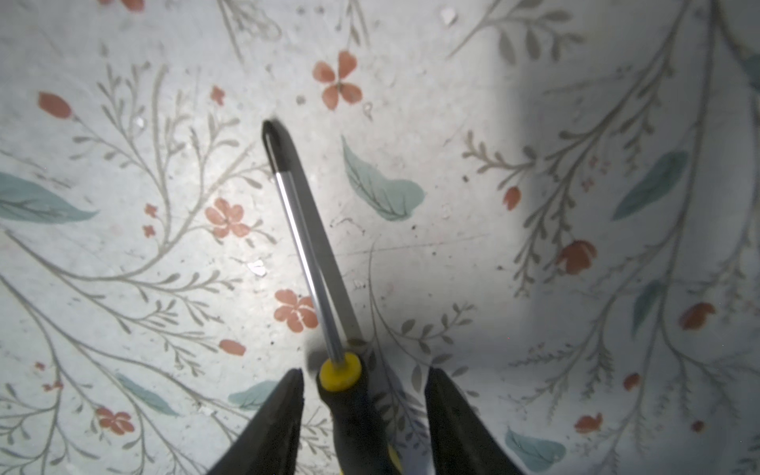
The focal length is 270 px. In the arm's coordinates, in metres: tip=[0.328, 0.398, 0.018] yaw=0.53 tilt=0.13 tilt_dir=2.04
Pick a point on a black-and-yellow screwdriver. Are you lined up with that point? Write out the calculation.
Black-and-yellow screwdriver: at (306, 254)
Spot straight below the gripper: (363, 384)
Offset right in the picture ≈ -0.018 m
Offset up in the picture ≈ 0.046 m
Picture right, in the arm's axes = (cos(yaw), sin(yaw)) = (cos(0.53), sin(0.53)) = (0.863, 0.506)
Picture up, in the arm's axes = (-sin(yaw), cos(yaw)) = (-0.506, 0.863)
Move = offset right × picture right + offset up × picture up = -0.018 × (0.863, 0.506) + 0.046 × (-0.506, 0.863) = (-0.039, 0.031) m
Target = tip + move = (0.328, 0.398) + (-0.039, 0.031) = (0.289, 0.429) m
Length of the move = √((-0.039)² + 0.031²) = 0.050 m
Lined up (within 0.02 m)? 0.050 ≥ 0.02, so no
